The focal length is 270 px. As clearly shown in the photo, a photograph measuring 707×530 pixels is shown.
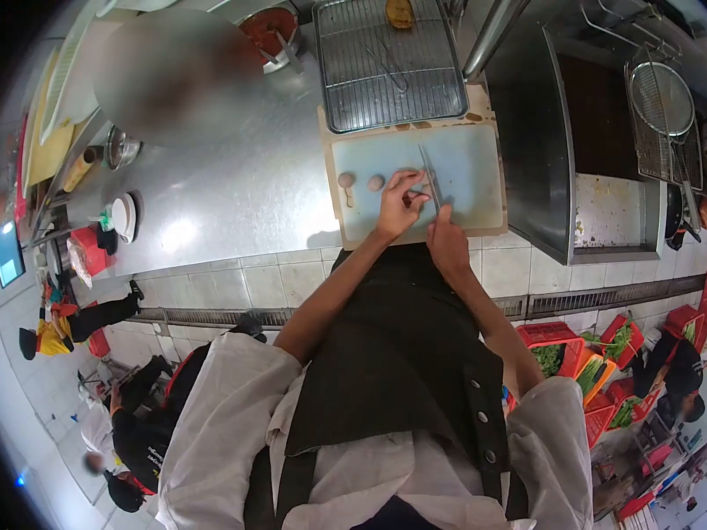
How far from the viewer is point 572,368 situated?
1.217 m

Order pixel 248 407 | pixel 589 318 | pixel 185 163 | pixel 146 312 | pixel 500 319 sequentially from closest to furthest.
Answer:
pixel 248 407, pixel 500 319, pixel 185 163, pixel 589 318, pixel 146 312

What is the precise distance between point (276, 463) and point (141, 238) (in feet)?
3.341

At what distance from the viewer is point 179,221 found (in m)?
0.736

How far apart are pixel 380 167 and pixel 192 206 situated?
0.568 metres

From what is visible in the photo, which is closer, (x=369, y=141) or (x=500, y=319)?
(x=500, y=319)

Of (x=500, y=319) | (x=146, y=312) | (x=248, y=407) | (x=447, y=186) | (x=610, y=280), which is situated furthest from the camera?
(x=146, y=312)

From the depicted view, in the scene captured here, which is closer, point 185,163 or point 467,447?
point 467,447

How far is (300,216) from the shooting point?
0.637 m

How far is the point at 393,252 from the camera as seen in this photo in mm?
612

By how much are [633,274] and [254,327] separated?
2.638 meters

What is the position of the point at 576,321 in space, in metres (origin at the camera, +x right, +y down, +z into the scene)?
(1.468, 0.369, 1.326)

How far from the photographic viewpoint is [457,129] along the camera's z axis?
1.622ft

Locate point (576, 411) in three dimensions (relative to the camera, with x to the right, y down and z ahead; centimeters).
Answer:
(29.6, 20.0, 23.3)

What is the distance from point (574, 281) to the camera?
49.85 inches

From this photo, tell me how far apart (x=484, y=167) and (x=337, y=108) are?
1.123 ft

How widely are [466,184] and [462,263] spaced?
0.586ft

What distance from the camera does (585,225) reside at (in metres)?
0.523

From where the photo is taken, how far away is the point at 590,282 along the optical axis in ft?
4.028

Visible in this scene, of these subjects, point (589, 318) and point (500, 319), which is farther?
point (589, 318)

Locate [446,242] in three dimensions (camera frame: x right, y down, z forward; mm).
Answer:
(172, -43, 483)

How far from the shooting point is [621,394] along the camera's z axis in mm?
1146

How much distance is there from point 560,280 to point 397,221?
138.9cm
